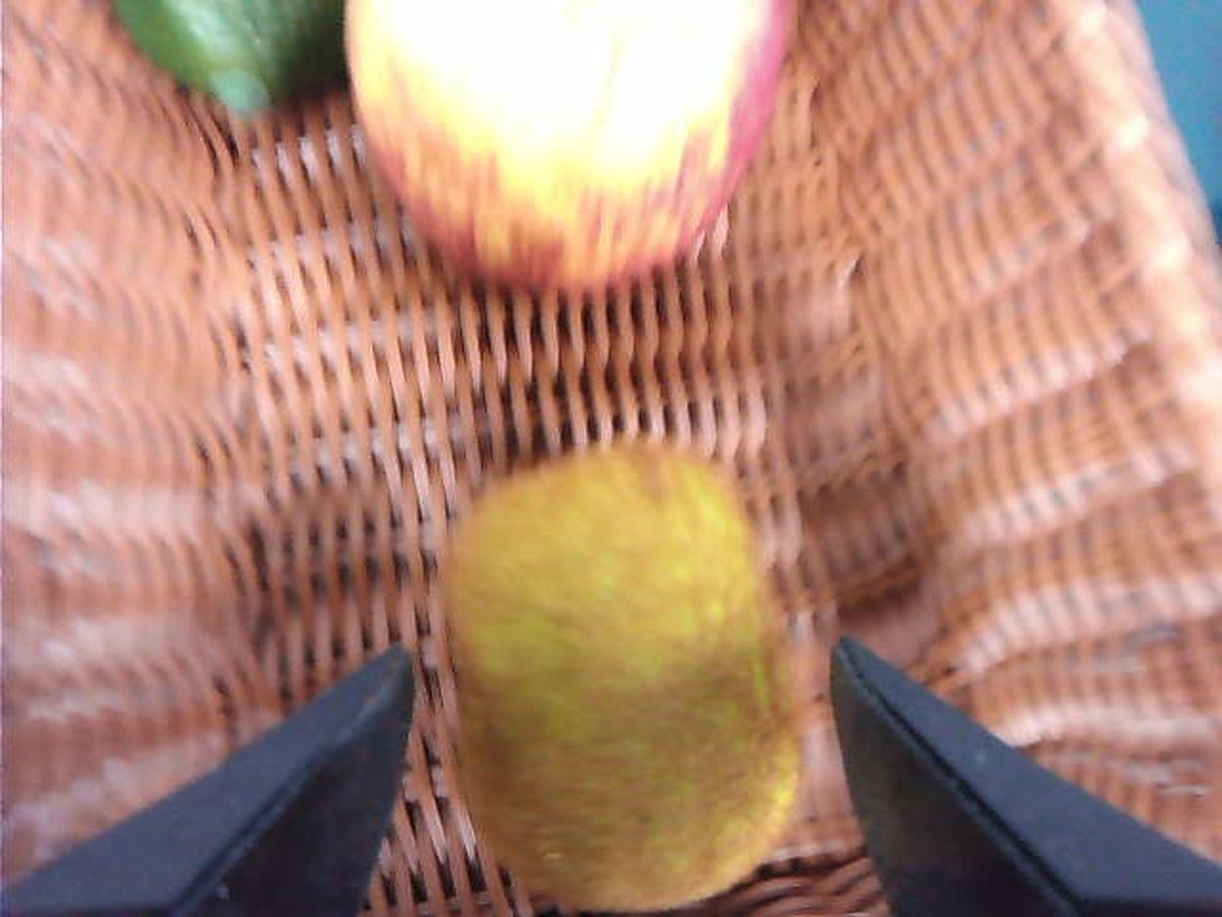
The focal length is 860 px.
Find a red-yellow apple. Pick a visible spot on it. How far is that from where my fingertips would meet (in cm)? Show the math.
Where the fingertips would meet: at (632, 668), depth ≈ 12.3 cm
Red-yellow apple: at (564, 115), depth ≈ 12.1 cm
Ahead = object depth - fingertip depth = 12.1 - 12.3 = -0.2 cm
Right of the fingertips ≈ -0.9 cm
Down from the fingertips ≈ -7.7 cm
Straight-line distance = √(ahead² + right² + down²) = √((-0.2)² + (-0.9)² + (-7.7)²) = 7.8 cm
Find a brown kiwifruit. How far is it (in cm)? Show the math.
Position in the image: (621, 669)
Edges: (457, 691), (790, 662)
Size in the image = √((790 - 457)² + (691 - 662)²) = 334 px
Real size ≈ 5.0 cm
Depth = focal length · real size / size in the image = 860 · 5.0 / 334 = 12.9 cm
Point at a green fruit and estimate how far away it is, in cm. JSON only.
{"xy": [251, 46], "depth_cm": 15.2}
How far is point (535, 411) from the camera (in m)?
0.176
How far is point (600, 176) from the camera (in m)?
0.127
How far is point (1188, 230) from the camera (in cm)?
13.4
